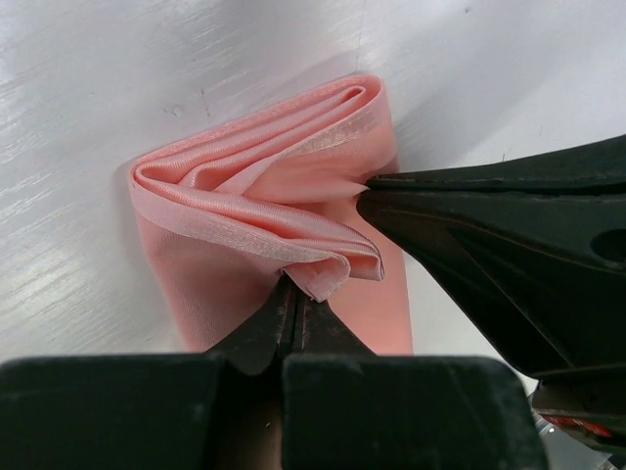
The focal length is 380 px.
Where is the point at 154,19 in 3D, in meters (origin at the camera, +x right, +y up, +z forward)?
(-0.040, 0.055, 0.095)

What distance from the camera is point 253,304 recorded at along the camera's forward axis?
0.358 ft

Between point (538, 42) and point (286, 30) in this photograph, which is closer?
point (286, 30)

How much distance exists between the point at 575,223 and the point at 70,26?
12.2cm

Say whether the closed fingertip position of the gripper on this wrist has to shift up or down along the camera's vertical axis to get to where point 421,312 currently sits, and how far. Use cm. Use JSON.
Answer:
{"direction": "down", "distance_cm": 2.4}

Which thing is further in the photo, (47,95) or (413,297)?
(413,297)

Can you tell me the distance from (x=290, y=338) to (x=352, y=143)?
0.224 ft

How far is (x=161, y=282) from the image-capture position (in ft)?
0.398

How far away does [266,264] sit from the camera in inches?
4.81

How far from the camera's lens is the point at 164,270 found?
11.9 centimetres

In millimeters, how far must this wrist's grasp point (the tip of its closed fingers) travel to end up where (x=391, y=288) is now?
47

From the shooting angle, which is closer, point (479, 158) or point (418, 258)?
point (418, 258)

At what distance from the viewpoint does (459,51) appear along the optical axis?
0.143m

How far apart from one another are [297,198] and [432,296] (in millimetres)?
119

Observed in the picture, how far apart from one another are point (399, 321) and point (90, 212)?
0.135 metres

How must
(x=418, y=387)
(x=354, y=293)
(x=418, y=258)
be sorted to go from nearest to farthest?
(x=418, y=387) → (x=418, y=258) → (x=354, y=293)

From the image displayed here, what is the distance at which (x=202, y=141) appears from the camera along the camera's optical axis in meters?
0.110

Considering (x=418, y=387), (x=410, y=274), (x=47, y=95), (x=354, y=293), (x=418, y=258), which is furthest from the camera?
(x=410, y=274)

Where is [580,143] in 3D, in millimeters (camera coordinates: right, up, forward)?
(149, 54, 212)

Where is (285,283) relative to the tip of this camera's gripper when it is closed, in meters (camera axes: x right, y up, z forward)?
(-0.004, 0.003, -0.028)

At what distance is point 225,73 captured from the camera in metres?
0.108

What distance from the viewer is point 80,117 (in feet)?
0.318

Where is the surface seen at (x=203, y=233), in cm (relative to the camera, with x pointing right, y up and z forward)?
(-3.1, 0.2, 10.7)

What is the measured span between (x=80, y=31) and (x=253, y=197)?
0.190ft

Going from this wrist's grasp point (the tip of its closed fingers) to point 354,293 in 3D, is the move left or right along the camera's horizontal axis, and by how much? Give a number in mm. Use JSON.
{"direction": "right", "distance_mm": 22}

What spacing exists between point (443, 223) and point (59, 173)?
10.6 centimetres

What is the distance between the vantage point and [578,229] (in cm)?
8.0
